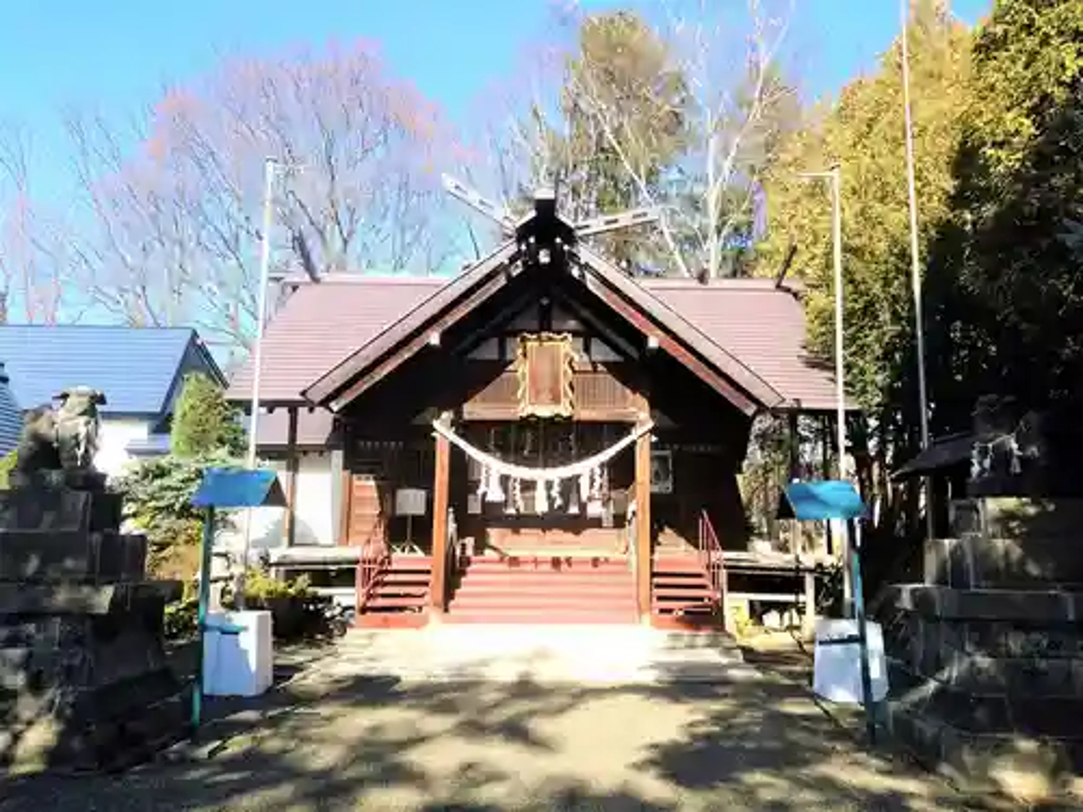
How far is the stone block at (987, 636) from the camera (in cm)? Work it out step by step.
Edge pixels: (961, 629), (1009, 629)
Physical span ~ 34.7 cm
Apparent span = 1009 - 961 = 48 px
Focal length ~ 880 px
Distance = focal length * physical span / apparent span = 880 * 34.7 / 48 = 636.2 cm
